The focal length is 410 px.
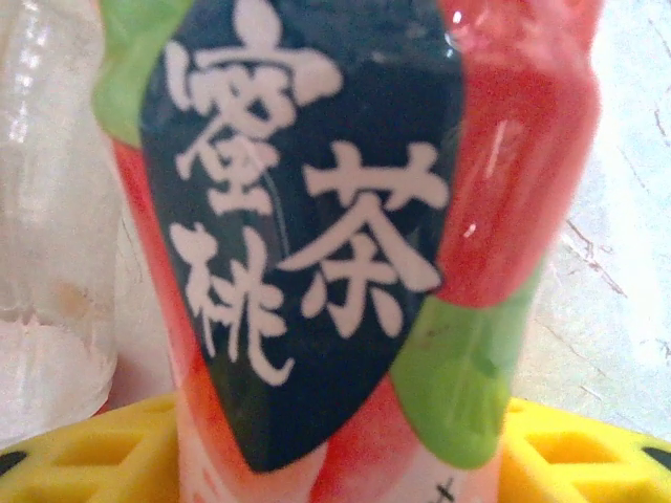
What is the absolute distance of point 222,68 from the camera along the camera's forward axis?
0.051 metres

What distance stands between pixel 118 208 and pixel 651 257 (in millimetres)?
126

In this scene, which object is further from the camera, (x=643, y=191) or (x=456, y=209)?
(x=643, y=191)

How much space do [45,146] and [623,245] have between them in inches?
5.61

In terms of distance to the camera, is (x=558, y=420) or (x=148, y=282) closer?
(x=558, y=420)

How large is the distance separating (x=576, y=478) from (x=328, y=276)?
0.148ft

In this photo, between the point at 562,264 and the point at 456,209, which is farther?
the point at 562,264

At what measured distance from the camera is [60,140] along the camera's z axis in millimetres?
108

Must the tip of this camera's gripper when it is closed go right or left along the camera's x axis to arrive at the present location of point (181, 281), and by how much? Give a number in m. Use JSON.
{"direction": "left", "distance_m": 0.021}

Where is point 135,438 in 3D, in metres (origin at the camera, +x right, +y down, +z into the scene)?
(-0.032, 0.031, 0.068)

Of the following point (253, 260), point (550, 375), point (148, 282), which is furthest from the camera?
point (148, 282)

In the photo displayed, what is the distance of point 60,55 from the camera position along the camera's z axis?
0.108 m

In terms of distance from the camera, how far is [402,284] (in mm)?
52

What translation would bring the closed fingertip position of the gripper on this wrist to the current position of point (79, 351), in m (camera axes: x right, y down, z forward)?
(-0.076, -0.006, 0.030)

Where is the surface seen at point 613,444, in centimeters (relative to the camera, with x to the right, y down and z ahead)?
(4.5, 3.0, 6.4)

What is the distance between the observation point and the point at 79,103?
107 mm

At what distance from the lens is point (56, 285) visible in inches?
4.75

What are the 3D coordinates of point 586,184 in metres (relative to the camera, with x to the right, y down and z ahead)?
(0.053, -0.014, 0.085)

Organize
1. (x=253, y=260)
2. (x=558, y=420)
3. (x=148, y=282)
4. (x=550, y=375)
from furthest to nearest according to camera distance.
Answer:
(x=148, y=282) → (x=550, y=375) → (x=558, y=420) → (x=253, y=260)

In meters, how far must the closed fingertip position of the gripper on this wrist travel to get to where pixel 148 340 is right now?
0.059

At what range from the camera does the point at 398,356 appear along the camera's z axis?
0.052 meters

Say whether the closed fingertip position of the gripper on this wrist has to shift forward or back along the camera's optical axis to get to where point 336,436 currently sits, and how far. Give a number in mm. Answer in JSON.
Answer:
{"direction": "back", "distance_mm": 41}

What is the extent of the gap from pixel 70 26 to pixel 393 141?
0.103 meters

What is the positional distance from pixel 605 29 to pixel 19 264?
15.9cm

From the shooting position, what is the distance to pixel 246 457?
0.175ft

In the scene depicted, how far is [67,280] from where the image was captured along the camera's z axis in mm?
120

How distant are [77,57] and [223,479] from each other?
11.0 cm
